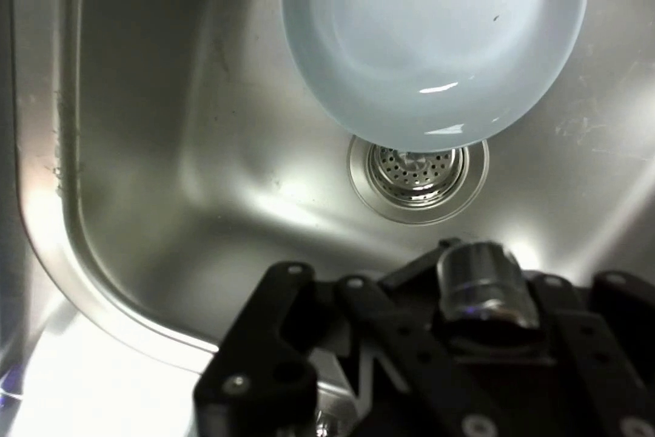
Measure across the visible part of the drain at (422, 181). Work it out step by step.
True span ≈ 11.8 cm
Opposite edges: (351, 178), (482, 184)
Span in pixels = √((482 - 351)² + (184 - 178)²) = 131 px
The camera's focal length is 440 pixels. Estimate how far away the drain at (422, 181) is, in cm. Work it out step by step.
Depth = focal length · true span / span in pixels = 440 · 11.8 / 131 = 39.6 cm
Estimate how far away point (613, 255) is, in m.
0.411
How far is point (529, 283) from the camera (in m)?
0.123
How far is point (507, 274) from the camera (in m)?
0.114
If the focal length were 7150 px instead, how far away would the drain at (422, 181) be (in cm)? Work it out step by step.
Depth = focal length · true span / span in pixels = 7150 · 11.8 / 131 = 644.0 cm
